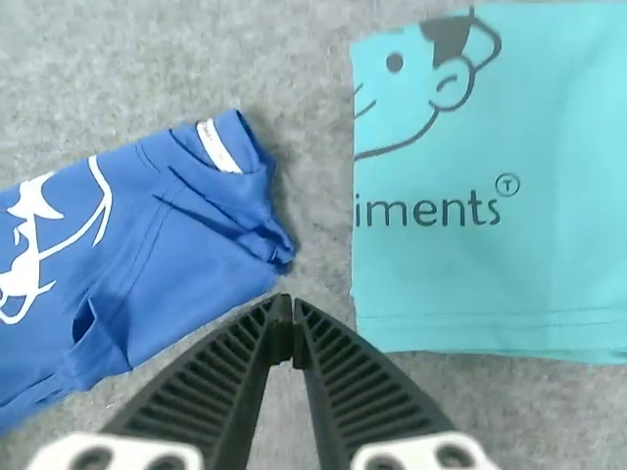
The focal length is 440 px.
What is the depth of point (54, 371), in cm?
27.0
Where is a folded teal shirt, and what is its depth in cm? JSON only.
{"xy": [490, 197], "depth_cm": 21.8}
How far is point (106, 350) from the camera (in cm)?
25.3
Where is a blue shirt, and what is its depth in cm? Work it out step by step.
Location: (146, 263)
Opposite edges: (71, 164), (161, 349)
Size in the image = √((161 - 71)² + (349 - 164)²) = 206 px
Actual size ≈ 13.0 cm
Distance from the camera = focal length × actual size / size in the image = 440 × 13.0 / 206 = 27.8 cm
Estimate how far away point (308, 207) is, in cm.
28.1
